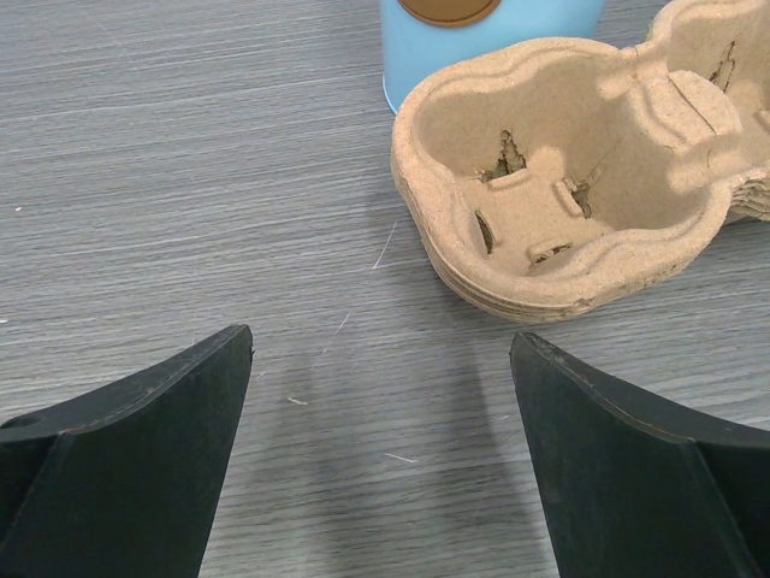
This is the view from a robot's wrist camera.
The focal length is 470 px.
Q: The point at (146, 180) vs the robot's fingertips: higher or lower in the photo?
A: Higher.
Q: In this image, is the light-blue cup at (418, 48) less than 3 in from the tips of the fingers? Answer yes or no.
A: No.
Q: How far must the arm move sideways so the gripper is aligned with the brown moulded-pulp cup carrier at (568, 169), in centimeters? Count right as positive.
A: +8
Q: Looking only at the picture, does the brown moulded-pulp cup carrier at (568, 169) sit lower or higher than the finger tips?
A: Higher.
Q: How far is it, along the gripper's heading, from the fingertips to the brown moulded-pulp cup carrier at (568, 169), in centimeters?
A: 9
